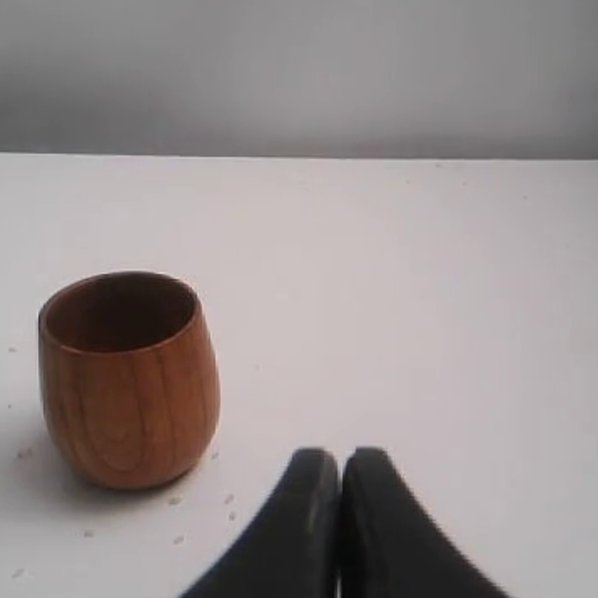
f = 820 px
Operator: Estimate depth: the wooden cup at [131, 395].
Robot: About 33.3 cm.
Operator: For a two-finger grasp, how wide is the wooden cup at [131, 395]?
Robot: I'd say 7.2 cm.
